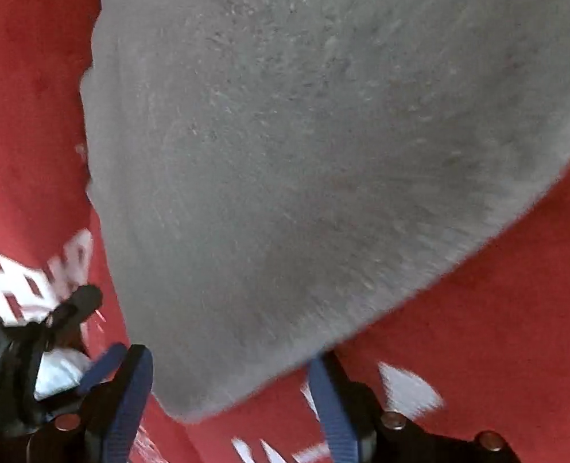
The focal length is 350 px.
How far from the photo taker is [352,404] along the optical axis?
0.085m

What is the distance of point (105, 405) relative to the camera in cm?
7.7

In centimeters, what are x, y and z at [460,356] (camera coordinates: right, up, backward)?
(5.7, -3.8, -9.8)

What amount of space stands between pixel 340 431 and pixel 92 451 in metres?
0.063

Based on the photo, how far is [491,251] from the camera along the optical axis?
0.087 meters

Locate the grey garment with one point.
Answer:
[324,131]

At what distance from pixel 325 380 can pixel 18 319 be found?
0.756 meters

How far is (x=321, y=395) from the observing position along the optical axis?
4.09 inches

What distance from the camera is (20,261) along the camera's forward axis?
17.67 inches

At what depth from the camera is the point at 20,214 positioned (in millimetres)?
372

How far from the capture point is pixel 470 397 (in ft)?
0.316

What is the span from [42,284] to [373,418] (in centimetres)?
62.8

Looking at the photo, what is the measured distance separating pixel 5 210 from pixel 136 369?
0.413 m

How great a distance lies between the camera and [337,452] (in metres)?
0.083

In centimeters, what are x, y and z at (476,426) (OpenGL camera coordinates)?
(6.9, -6.4, -9.5)
